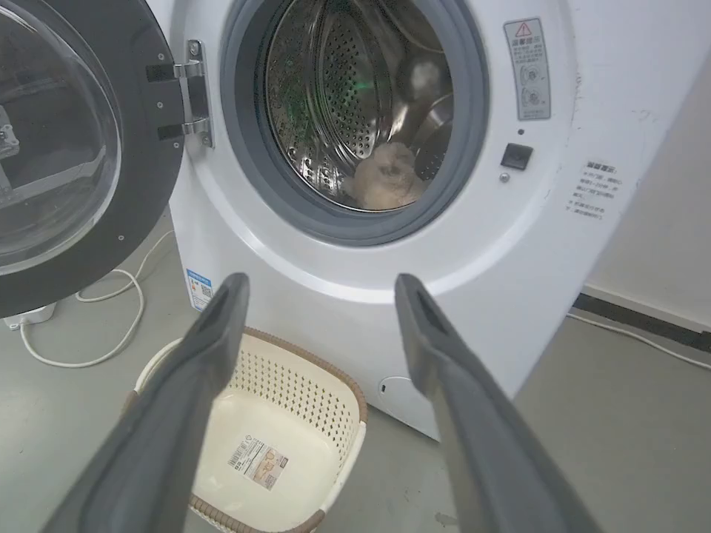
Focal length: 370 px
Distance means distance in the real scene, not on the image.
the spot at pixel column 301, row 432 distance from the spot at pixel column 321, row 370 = 13.9 centimetres
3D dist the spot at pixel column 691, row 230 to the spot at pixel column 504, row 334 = 62.3 centimetres
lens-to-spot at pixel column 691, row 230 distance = 77.6 centimetres
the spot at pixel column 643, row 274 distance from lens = 85.5 centimetres
